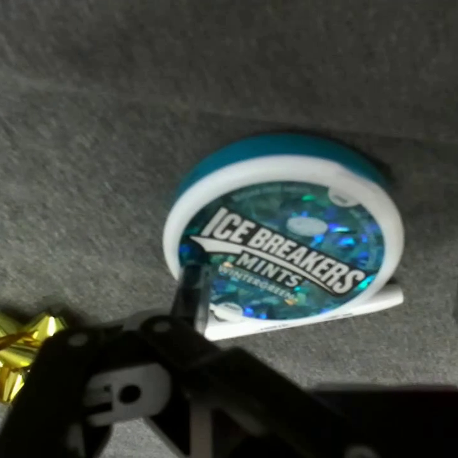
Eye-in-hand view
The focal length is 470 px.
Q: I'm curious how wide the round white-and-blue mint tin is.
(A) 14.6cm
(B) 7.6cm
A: B
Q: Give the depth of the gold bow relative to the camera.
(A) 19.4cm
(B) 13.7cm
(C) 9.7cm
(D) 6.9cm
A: A
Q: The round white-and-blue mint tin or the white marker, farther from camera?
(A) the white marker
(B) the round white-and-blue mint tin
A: A
